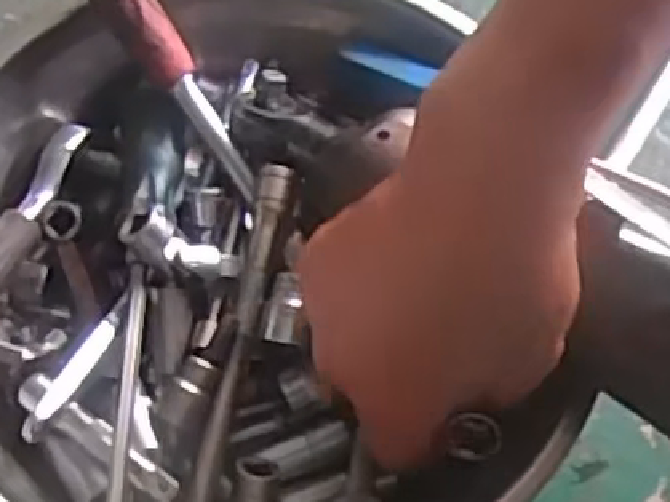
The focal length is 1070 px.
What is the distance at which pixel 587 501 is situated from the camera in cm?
44.8

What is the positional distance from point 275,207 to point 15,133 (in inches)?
5.02

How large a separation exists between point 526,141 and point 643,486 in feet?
0.668

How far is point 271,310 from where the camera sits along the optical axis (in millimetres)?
412

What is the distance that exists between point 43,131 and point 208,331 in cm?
12.6

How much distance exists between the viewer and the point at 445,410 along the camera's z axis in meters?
0.352

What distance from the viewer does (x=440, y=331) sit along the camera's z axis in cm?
34.3

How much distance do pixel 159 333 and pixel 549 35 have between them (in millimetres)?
196

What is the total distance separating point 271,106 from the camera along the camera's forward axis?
44.0 centimetres

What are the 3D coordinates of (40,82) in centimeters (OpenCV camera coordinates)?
(-13.0, -7.4, 46.7)

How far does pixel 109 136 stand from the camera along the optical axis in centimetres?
47.1

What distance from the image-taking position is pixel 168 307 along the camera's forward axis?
1.383 feet

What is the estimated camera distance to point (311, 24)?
18.87 inches

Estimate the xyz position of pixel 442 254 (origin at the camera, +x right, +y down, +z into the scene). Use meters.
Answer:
(0.033, 0.002, 0.333)

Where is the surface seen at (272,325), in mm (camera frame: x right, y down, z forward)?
(-24, 29, 410)

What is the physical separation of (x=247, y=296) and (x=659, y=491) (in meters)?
0.192

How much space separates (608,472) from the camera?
45.4 cm
